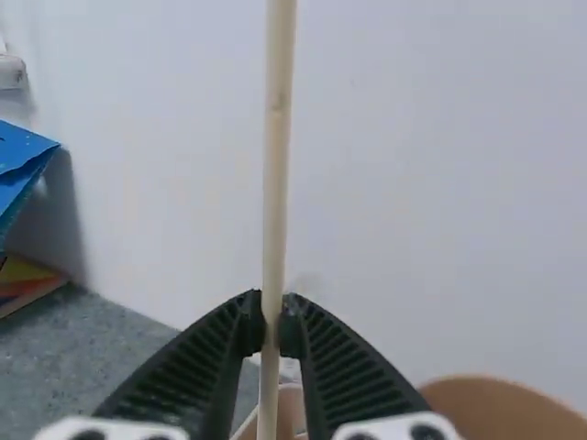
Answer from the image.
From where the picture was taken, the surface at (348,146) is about 30.9 cm away.
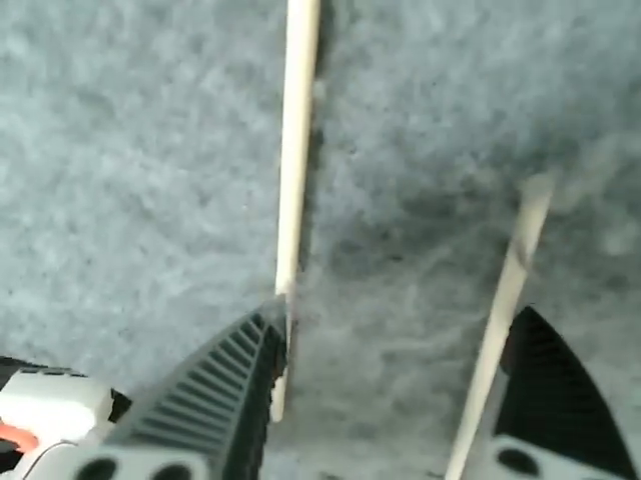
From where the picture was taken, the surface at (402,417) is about 17.2 cm away.
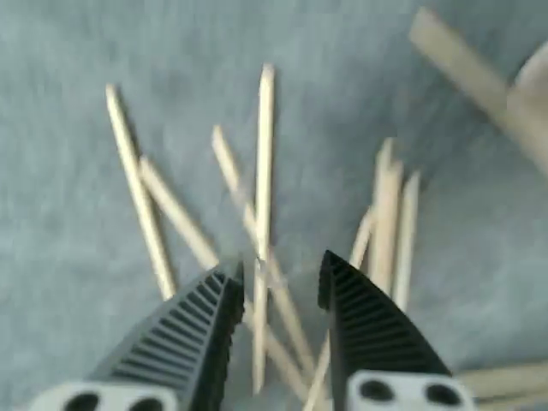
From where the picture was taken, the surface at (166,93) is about 17.7 cm away.
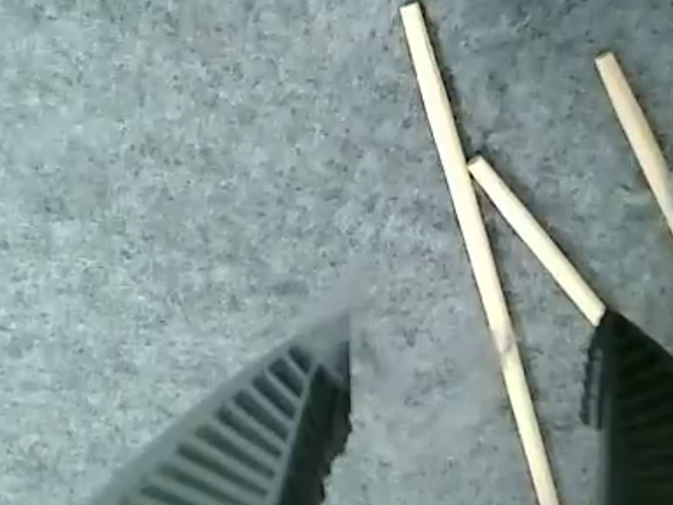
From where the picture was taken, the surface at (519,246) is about 19.8 cm away.
